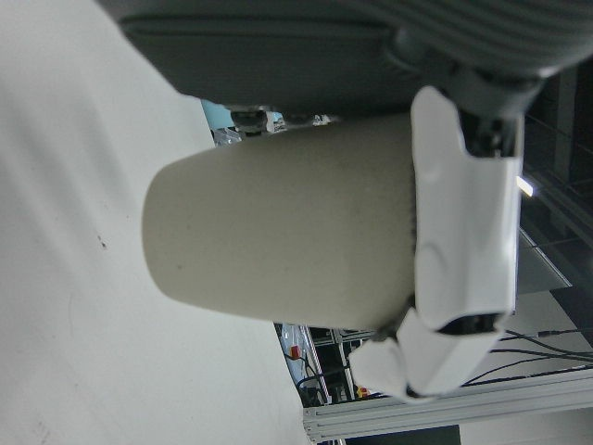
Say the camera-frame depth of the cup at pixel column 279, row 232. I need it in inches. 4.4
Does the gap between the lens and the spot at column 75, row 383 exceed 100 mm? Yes
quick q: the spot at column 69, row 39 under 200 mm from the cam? No
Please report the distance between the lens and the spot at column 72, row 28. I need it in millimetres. 297
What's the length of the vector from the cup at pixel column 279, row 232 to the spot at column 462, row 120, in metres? 0.053
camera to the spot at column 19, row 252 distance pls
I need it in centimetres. 21.3
